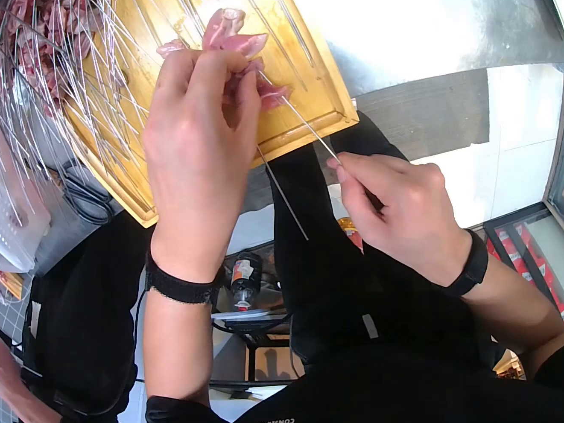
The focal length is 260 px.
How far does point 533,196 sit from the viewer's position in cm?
112.6

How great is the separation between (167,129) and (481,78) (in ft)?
3.977

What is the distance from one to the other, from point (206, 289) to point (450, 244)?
19.4cm

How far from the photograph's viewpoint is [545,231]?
3.525 ft

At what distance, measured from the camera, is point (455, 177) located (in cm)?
112.8

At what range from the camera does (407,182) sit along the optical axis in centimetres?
15.7

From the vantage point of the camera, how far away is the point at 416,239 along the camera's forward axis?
17.2cm

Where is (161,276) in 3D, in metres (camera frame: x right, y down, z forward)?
(-0.090, 0.045, 0.173)

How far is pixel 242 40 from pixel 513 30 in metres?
0.246

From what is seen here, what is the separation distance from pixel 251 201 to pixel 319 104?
107.4 centimetres

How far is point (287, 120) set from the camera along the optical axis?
21.1 centimetres

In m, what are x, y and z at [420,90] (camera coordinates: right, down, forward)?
(0.528, -0.498, 0.862)

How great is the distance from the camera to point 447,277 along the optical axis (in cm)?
19.0

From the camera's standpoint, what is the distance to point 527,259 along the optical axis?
105.8 cm

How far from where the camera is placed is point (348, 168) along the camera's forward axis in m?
0.193

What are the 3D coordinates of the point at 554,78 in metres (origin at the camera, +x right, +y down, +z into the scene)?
(1.285, -0.721, 0.621)

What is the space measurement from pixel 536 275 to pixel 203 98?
1.795 metres
